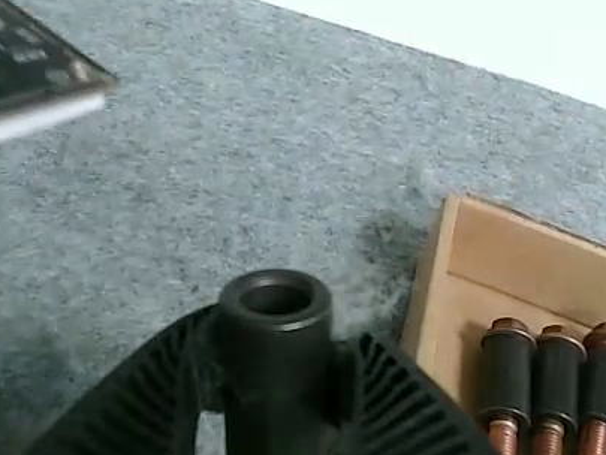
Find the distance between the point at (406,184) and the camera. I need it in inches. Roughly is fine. 13 in
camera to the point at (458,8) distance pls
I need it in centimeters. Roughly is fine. 42 cm
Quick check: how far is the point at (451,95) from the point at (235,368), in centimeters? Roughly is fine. 33 cm
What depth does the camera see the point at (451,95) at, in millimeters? 407 mm
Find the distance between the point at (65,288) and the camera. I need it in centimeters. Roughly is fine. 24 cm
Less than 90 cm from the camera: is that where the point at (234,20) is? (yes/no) Yes
